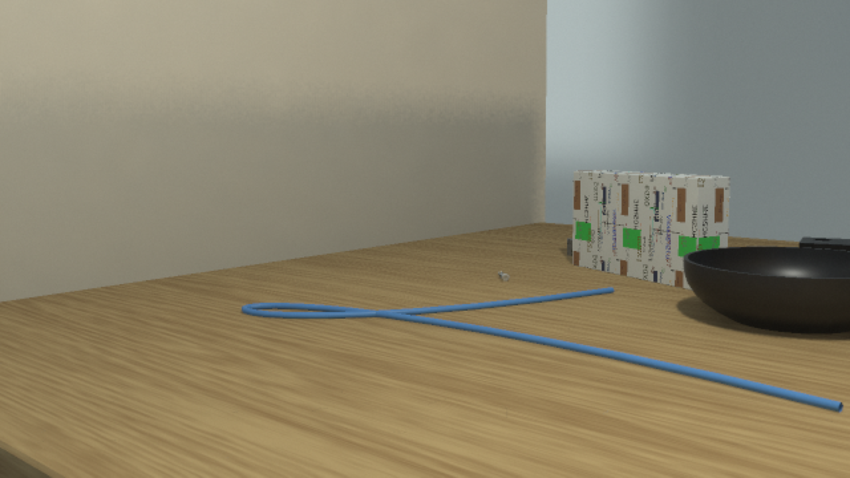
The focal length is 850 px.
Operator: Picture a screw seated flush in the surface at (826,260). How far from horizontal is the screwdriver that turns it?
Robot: around 9°
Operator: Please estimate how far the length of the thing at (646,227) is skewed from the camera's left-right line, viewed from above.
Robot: around 62°
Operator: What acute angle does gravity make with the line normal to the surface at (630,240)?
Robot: around 90°
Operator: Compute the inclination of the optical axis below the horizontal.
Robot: around 7°
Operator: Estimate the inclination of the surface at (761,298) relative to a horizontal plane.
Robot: around 70°
